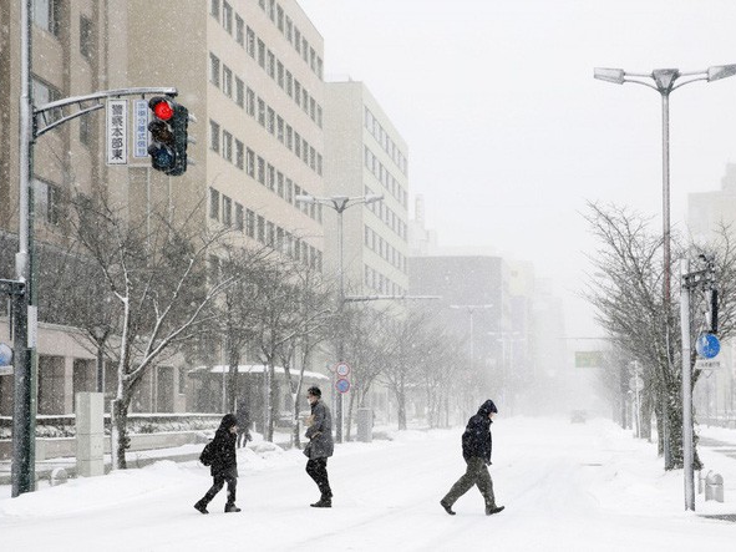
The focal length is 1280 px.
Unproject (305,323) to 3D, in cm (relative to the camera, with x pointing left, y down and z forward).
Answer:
(219, 167, 4498)

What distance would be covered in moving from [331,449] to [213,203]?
47710mm

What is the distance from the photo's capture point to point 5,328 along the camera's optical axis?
36789 millimetres

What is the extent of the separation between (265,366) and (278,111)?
117 feet

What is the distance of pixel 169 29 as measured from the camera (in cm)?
6473

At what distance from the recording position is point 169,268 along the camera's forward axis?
31632 millimetres

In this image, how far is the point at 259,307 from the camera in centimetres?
4100

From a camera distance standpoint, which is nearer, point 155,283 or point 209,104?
point 155,283

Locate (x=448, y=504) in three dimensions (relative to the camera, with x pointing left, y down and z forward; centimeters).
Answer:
(-111, 312, 1749)

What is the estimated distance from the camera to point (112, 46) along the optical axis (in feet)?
179

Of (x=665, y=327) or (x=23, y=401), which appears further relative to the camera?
(x=665, y=327)

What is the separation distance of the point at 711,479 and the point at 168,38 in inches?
1964

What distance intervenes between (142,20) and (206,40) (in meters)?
3.82

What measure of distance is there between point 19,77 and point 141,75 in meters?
21.5

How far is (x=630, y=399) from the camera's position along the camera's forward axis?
2724 inches

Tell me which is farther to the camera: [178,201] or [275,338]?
[178,201]

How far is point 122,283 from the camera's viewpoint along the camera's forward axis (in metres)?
32.1

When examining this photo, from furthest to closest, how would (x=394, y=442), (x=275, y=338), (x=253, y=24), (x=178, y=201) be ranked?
(x=253, y=24) → (x=178, y=201) → (x=394, y=442) → (x=275, y=338)

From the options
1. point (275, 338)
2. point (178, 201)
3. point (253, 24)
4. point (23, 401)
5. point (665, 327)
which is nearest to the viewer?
point (23, 401)

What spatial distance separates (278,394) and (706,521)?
2288 inches

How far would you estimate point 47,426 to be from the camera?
36644mm

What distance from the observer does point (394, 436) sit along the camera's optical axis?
58137 millimetres

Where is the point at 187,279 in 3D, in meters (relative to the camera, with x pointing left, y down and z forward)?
(4.26, 0.09, 30.09)
